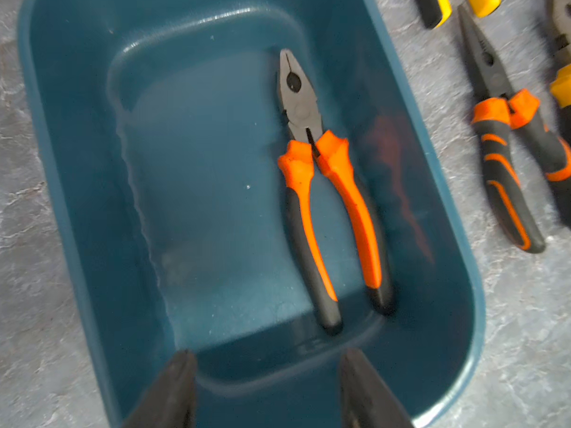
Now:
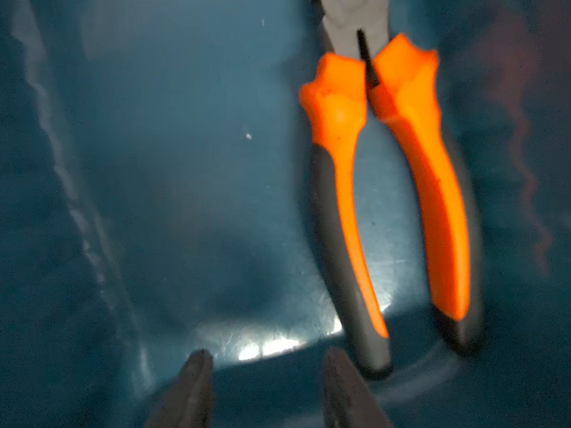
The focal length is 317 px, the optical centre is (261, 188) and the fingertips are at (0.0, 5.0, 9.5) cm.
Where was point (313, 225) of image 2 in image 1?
[289, 238]
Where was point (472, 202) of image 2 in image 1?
[376, 217]
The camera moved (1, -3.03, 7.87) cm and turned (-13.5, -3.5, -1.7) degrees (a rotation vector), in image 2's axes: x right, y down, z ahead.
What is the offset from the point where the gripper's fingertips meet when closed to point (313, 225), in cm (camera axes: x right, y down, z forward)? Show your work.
Same point in image 1: (289, 238)
Lens distortion: small
Corrected for the turn = (289, 238) rotated by (13.5, 3.5, 1.7) degrees = (308, 164)
Parallax in y = 164 − 225 = -61 px
Pixels from centre = 164 − 188 = -24 px
Depth = (focal length × move down − pixels from centre × move ahead) ÷ parallax = (317 × (-3.03) − (-24) × 7.87) ÷ (-61) = (-960.51 − (-188.88)) ÷ (-61) = -771.63 ÷ (-61) = 12.6 cm
Right of the camera = (x − centre x) × depth ÷ focal length = (313 − 261) × 12.6 ÷ 317 = 2.1 cm
Down from the camera = (y − centre y) × depth ÷ focal length = (225 − 188) × 12.6 ÷ 317 = 1.5 cm
From the fingertips = (right, down, depth) − fingertips = (2.1, 1.5, 12.6) − (0.0, 5.0, 9.5) = (2.1, -3.5, 3.1) cm
Between the fingers? no
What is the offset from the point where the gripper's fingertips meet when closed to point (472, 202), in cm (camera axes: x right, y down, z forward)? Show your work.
Same point in image 1: (376, 217)
Lens distortion: small
Corrected for the turn = (376, 217) rotated by (13.5, 3.5, 1.7) degrees = (399, 146)
Parallax in x = 399 − 472 = -73 px
Pixels from centre = 399 − 261 = 138 px
Depth = (focal length × move right − pixels from centre × move ahead) ÷ parallax = (317 × 1 − 138 × 7.87) ÷ (-73) = (317 − 1086.06) ÷ (-73) = -769.06 ÷ (-73) = 10.5 cm
Right of the camera = (x − centre x) × depth ÷ focal length = (472 − 261) × 10.5 ÷ 317 = 7.0 cm
Down from the camera = (y − centre y) × depth ÷ focal length = (202 − 188) × 10.5 ÷ 317 = 0.5 cm
From the fingertips = (right, down, depth) − fingertips = (7.0, 0.5, 10.5) − (0.0, 5.0, 9.5) = (7.0, -4.5, 1.0) cm
Between the fingers? no
